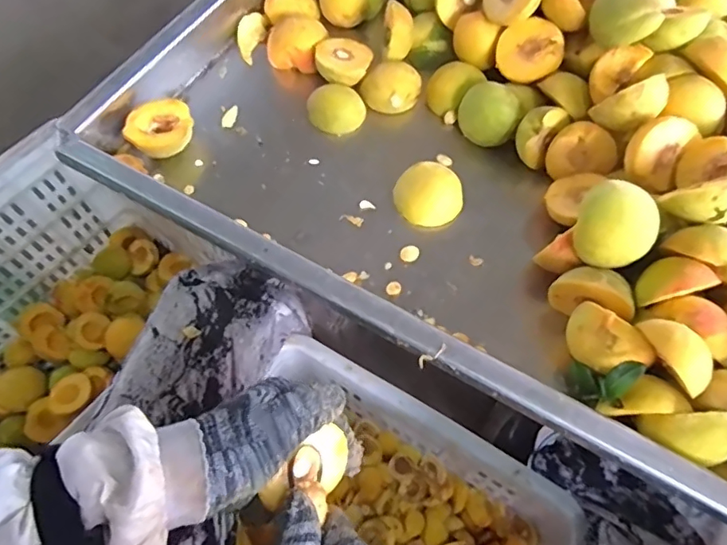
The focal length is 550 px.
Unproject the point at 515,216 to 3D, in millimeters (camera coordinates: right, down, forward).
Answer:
(140, -52, 500)

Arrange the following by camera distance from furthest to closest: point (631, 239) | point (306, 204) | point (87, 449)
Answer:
point (306, 204), point (631, 239), point (87, 449)

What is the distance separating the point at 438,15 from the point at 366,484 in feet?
1.65

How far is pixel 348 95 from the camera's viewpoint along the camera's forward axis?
1.805 ft

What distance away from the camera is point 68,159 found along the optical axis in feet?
1.56

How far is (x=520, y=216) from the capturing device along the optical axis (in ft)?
1.64

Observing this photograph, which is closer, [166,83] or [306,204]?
[306,204]

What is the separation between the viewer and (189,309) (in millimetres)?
469

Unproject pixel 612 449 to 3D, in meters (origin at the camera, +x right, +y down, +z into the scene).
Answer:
(0.160, 0.113, 0.347)

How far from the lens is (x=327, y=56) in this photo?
0.56 meters

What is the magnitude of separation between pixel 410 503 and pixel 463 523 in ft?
0.20

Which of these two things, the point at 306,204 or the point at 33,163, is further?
the point at 33,163

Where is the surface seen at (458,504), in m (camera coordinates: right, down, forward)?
(0.104, 0.255, 0.598)

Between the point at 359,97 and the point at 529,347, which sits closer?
the point at 529,347

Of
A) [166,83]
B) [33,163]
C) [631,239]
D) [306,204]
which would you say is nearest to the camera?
[631,239]

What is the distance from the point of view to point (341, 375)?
552mm

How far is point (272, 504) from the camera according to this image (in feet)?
1.13

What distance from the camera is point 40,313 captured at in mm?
837

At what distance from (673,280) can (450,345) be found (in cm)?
16.5

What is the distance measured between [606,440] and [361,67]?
0.41 meters

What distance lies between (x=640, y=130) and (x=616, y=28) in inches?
3.98

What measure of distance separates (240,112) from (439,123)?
20.5cm

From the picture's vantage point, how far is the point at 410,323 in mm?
388
